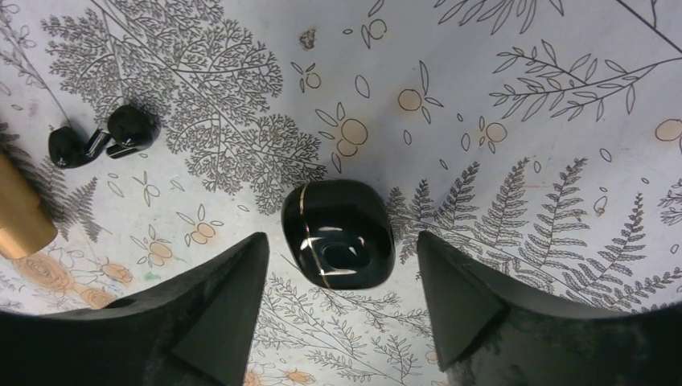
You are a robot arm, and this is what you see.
Question: From the camera's view, which way should the gripper move to get away from the gold cylinder at (26,227): right or left?
Answer: Right

Question: Moving the gold cylinder at (26,227) away from the photo's centre by pushing: which side is the pusher on, left or right?
Answer: Right

